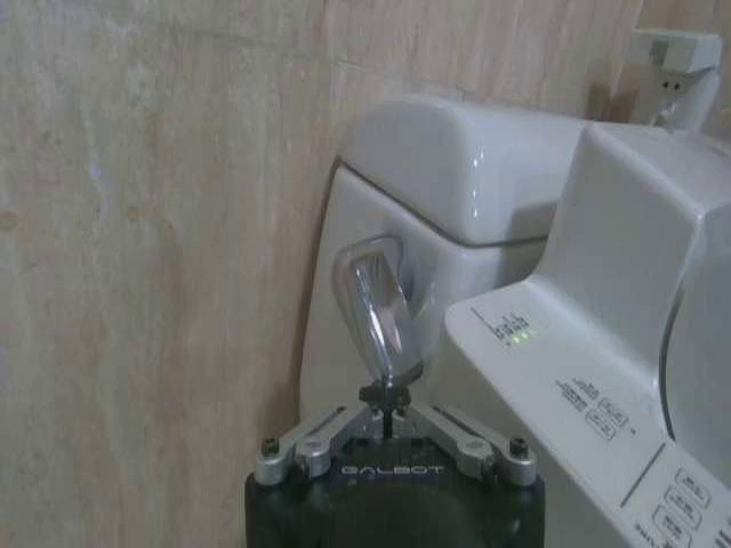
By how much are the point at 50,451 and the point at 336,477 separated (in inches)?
10.70

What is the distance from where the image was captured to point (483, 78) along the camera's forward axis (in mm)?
461

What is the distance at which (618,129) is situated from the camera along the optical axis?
0.693ft

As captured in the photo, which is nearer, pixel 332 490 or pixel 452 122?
pixel 332 490

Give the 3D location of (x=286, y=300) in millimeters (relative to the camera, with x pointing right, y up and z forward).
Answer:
(-83, -15, 365)

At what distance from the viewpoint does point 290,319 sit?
1.226 feet

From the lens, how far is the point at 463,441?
0.428 feet

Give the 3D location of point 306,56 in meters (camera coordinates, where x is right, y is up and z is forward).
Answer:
(-0.053, 0.142, 0.310)

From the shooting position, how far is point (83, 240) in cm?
24.9

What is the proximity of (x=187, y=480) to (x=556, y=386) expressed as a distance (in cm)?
33.4

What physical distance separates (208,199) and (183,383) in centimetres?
12.4

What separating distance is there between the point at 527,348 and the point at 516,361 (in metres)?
0.012

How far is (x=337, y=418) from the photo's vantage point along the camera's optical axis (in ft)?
0.490

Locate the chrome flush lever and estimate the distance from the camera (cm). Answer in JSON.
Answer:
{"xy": [377, 309], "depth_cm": 22.7}

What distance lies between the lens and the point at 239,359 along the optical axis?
35.0 cm

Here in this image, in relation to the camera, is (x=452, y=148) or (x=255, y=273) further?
(x=255, y=273)

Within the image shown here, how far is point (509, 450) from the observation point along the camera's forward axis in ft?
0.405
